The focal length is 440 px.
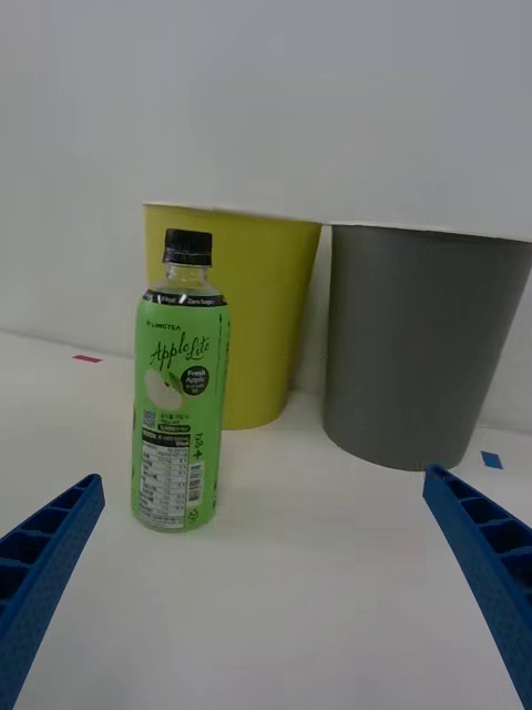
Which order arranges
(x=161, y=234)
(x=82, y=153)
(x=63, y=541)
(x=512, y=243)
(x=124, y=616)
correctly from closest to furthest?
(x=63, y=541) < (x=124, y=616) < (x=512, y=243) < (x=161, y=234) < (x=82, y=153)

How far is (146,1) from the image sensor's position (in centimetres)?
52.9

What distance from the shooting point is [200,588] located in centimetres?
26.2

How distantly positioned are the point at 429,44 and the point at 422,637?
21.66 inches

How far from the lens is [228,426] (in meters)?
0.477

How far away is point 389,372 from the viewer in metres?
0.406

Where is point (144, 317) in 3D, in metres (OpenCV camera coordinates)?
(-0.074, -0.024, 0.270)

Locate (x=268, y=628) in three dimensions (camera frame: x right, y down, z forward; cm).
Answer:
(0.2, 15.2, 24.0)

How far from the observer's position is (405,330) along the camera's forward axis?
387mm

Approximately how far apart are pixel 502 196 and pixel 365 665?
48.4 cm

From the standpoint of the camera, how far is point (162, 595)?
0.833 ft

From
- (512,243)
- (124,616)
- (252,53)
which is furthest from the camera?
(252,53)

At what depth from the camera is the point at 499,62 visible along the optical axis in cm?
45.4

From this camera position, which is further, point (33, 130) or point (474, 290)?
point (33, 130)

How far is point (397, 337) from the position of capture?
0.392m

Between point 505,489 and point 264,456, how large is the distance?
23.4 centimetres

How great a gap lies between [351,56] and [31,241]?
525 millimetres

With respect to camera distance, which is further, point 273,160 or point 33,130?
point 33,130

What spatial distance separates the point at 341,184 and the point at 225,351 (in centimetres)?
33.7

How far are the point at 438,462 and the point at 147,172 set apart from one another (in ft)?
1.677

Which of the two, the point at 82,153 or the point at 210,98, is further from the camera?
the point at 82,153

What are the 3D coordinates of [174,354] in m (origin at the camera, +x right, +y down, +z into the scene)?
(-0.055, -0.001, 0.268)

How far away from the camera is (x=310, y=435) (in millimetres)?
489
